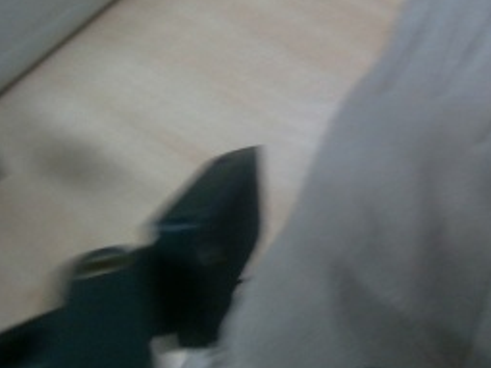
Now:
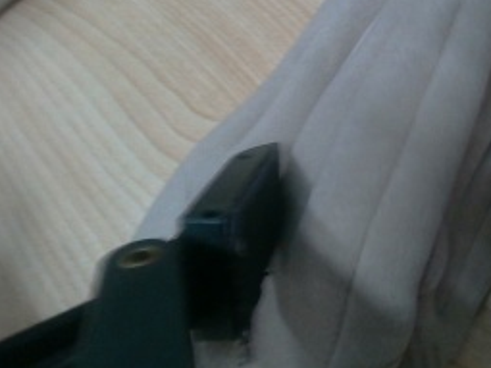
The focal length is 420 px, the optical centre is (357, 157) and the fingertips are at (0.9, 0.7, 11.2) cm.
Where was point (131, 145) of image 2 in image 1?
[248, 129]
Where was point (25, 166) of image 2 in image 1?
[140, 162]
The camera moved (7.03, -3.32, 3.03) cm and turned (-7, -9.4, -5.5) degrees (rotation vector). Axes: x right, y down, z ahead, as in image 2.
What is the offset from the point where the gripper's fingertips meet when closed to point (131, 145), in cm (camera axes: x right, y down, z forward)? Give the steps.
Match in image 1: (248, 129)
Lens distortion: small
With the camera's turn undone = (248, 129) rotated by (7, 9.4, 5.5) degrees = (323, 71)
Disparity in x = 323 - 131 = 192 px
Pixels from centre = 323 - 357 = -34 px
Depth = (focal length * move right - pixels from centre * move ahead) / disparity = (420 * 7.03 - (-34) * 3.03) / 192 = (2952.6 - (-103.02)) / 192 = 3055.62 / 192 = 15.9 cm
Right of the camera = (x - centre x) * depth / focal length = (131 - 357) * 15.9 / 420 = -8.6 cm
Down from the camera = (y - centre y) * depth / focal length = (145 - 157) * 15.9 / 420 = -0.5 cm
Offset = (right, down, depth) - fingertips = (-8.6, -0.5, 15.9) - (0.9, 0.7, 11.2) = (-9.5, -1.2, 4.7) cm
Is that point where the fingertips would close? no
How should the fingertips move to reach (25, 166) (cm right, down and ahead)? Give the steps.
Match in image 1: (140, 162)
Lens distortion: small
With the camera's turn undone = (140, 162) rotated by (7, 9.4, 5.5) degrees = (223, 95)
Disparity in x = 223 - 25 = 198 px
Pixels from centre = 223 - 357 = -134 px
Depth = (focal length * move right - pixels from centre * move ahead) / disparity = (420 * 7.03 - (-134) * 3.03) / 198 = (2952.6 - (-406.02)) / 198 = 3358.62 / 198 = 17.0 cm
Right of the camera ~ -13.6 cm
Down from the camera ~ 0.4 cm
Offset = (right, down, depth) - fingertips = (-13.6, 0.4, 17.0) - (0.9, 0.7, 11.2) = (-14.5, -0.3, 5.8) cm
Is that point where the fingertips would close? no
